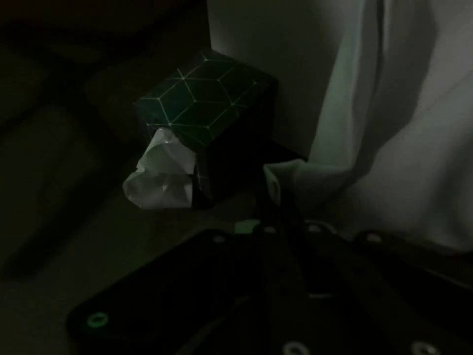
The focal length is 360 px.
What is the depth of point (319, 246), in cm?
11.8
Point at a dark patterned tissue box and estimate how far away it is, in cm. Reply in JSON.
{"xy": [211, 102], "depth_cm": 41.3}
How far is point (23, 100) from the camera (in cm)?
65.2
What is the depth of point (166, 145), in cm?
41.0
